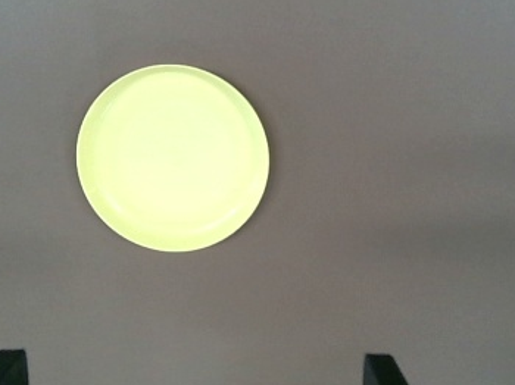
Teleop here, how wide is the yellow plate so I can set the jaws?
about 18.7 cm
what is distance of the yellow plate to the camera
about 56.2 cm
